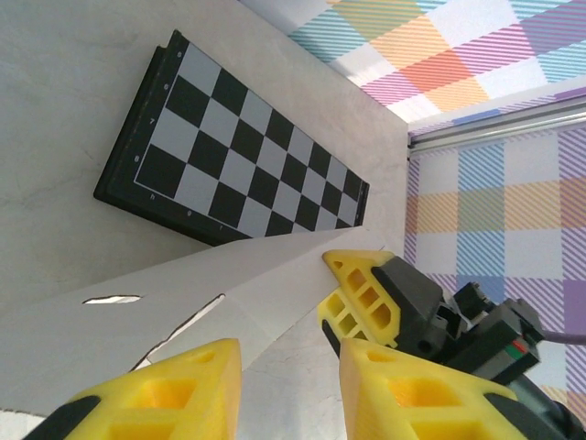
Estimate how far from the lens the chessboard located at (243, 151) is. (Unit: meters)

0.406 meters

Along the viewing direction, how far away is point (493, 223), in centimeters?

69.5 centimeters

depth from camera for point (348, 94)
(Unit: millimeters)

624 millimeters

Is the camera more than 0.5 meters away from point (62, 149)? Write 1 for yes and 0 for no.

0

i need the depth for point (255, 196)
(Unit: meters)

0.415 meters

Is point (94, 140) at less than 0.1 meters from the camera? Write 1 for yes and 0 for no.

0

